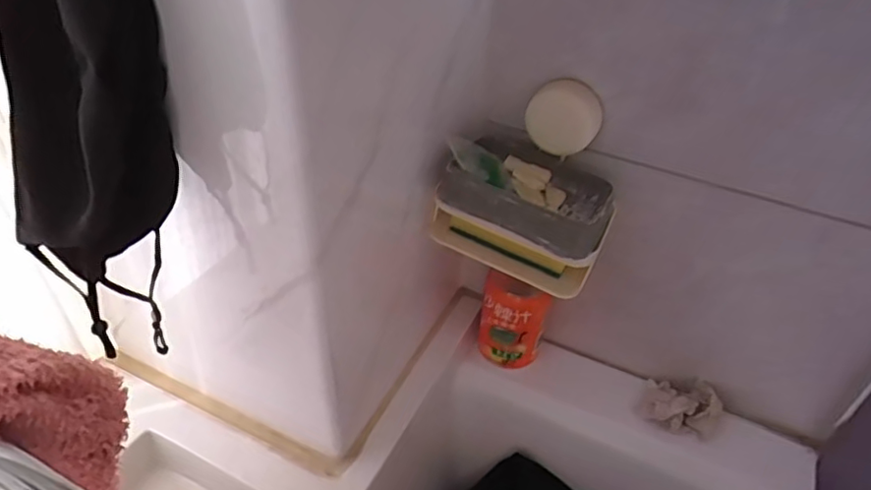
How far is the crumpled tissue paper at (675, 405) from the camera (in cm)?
55.7
